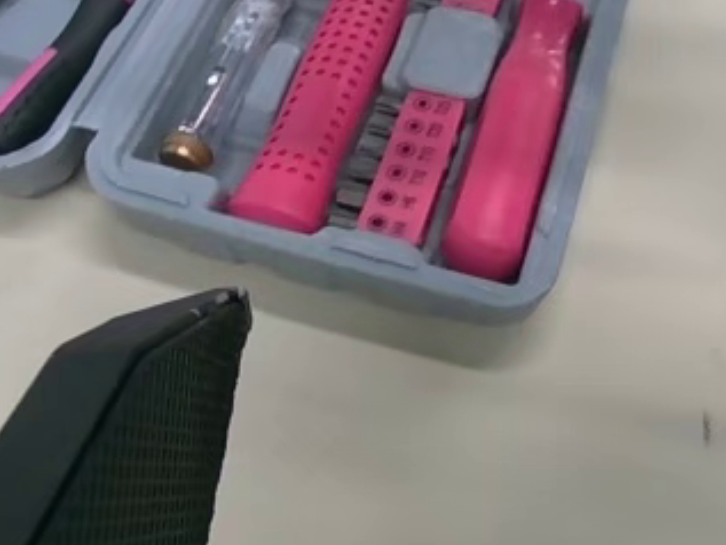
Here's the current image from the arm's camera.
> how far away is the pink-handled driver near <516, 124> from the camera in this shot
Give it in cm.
22.9
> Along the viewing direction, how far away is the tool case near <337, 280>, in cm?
22.3
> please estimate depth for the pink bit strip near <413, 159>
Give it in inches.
9.1
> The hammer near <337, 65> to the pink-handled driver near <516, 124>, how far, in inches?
2.0
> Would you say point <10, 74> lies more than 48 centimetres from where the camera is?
nope
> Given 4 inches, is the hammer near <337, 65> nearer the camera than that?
nope
